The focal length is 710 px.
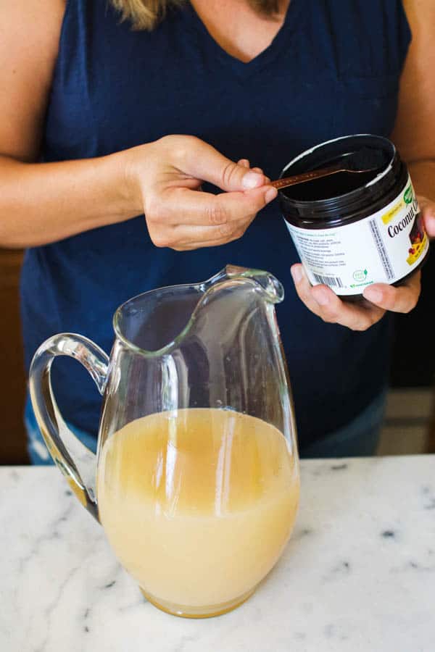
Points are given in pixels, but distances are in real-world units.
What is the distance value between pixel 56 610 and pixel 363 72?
621mm

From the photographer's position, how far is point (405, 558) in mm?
575

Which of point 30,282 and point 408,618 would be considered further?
point 30,282

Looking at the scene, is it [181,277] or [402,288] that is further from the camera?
[181,277]

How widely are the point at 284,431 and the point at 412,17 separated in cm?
54

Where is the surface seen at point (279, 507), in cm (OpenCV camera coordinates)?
(4, 13, 50)

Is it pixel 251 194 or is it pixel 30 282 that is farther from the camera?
pixel 30 282

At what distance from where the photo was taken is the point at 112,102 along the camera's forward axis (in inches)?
28.9

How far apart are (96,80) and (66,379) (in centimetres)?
35

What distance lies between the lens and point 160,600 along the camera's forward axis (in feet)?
1.73

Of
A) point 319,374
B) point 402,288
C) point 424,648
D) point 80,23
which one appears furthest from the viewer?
point 319,374

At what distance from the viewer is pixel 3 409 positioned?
68.7 inches

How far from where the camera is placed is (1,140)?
76 centimetres

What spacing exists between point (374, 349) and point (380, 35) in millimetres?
397

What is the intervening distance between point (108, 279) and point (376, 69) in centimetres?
38

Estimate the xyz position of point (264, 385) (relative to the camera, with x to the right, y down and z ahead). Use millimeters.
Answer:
(34, 43, 514)

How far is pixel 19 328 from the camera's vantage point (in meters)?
1.65

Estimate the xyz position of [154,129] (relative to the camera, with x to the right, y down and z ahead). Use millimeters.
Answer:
(-67, -209, 757)

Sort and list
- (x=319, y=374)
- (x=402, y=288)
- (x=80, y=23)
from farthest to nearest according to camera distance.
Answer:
(x=319, y=374)
(x=80, y=23)
(x=402, y=288)

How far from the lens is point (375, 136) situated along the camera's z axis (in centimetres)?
61

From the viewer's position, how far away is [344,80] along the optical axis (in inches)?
30.7

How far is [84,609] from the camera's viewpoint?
533 mm

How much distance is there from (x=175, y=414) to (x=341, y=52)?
1.60 feet
